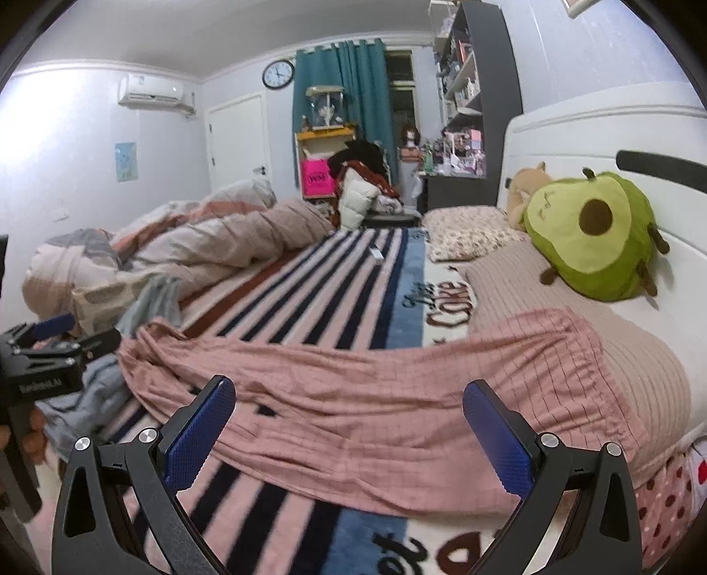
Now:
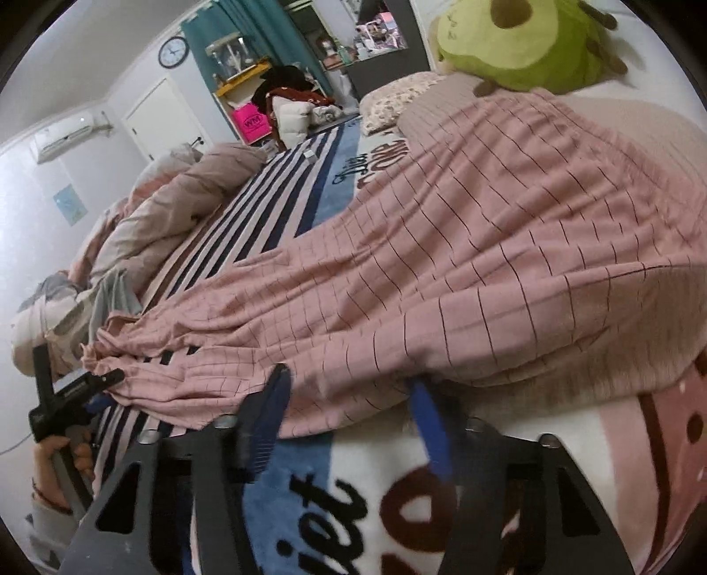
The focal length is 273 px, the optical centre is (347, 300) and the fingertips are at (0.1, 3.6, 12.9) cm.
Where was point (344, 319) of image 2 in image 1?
[428, 441]
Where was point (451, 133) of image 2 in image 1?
[526, 336]
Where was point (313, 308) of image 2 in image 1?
[406, 428]
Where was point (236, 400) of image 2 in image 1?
[338, 478]
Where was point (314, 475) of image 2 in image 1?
[393, 534]
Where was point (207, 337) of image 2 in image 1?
[290, 408]
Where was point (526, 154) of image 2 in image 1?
[567, 385]
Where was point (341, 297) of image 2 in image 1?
[430, 428]
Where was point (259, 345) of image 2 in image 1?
[350, 437]
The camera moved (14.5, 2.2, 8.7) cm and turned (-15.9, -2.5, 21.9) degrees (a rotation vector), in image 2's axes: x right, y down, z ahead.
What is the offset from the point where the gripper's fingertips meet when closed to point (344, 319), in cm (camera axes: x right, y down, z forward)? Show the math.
Match in image 1: (428, 441)
Lens distortion: too large to triangulate
Depth ≈ 20.3 cm
Right of the camera = (x - centre x) · depth / focal length = (344 - 347) · 20.3 / 273 = -0.2 cm
Down from the camera = (y - centre y) · depth / focal length = (319 - 300) · 20.3 / 273 = 1.4 cm
Offset = (right, down, depth) - fingertips = (-0.2, 1.4, 20.3) - (0.1, 3.6, 12.9) = (-0.3, -2.2, 7.4) cm
Between the fingers? no
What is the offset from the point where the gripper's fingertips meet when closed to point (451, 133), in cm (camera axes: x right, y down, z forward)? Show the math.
Match in image 1: (526, 336)
Lens distortion: too large to triangulate
Depth ≈ 19.9 cm
Right of the camera ≈ 9.4 cm
Down from the camera ≈ -15.1 cm
Offset = (right, down, depth) - fingertips = (9.4, -15.1, 19.9) - (0.1, 3.6, 12.9) = (9.3, -18.7, 7.0) cm
Between the fingers? no
